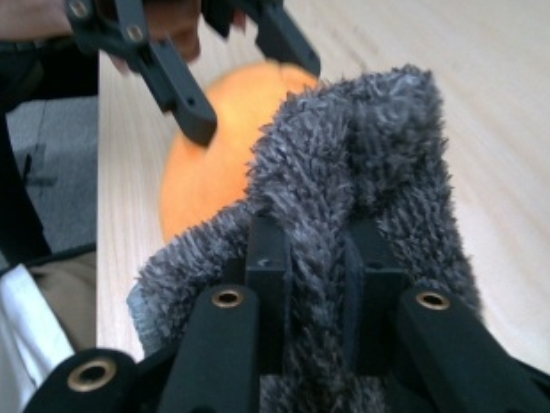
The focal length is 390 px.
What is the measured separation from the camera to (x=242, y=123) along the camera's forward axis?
0.444 ft

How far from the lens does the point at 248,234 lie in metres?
0.084

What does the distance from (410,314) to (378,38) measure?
1.371 ft

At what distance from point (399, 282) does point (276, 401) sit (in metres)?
0.037

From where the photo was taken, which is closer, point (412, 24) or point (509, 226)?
point (509, 226)

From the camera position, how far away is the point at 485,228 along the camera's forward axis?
0.255 metres

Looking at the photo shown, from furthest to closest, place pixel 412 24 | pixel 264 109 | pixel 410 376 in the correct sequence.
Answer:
1. pixel 412 24
2. pixel 264 109
3. pixel 410 376

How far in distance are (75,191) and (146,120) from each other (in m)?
1.070

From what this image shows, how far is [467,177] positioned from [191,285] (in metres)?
0.261

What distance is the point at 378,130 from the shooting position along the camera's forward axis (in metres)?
0.076

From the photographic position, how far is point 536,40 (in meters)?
0.393

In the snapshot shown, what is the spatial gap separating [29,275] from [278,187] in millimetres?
359

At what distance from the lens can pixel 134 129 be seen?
355 millimetres

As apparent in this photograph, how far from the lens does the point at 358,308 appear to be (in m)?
0.073

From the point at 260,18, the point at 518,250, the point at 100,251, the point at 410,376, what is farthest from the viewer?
the point at 100,251

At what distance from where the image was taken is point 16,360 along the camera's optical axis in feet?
0.923

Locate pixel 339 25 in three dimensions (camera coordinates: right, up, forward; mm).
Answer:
(73, 207, 444)

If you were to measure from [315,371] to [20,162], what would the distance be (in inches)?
64.01

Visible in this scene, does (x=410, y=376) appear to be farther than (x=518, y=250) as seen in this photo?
No

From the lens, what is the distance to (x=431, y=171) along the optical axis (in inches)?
3.38

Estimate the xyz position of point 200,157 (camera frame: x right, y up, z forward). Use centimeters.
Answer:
(-2.7, 1.8, 14.1)

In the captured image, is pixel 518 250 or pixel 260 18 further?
pixel 518 250

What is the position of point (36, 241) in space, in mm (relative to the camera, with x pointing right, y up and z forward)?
(-321, -47, 512)
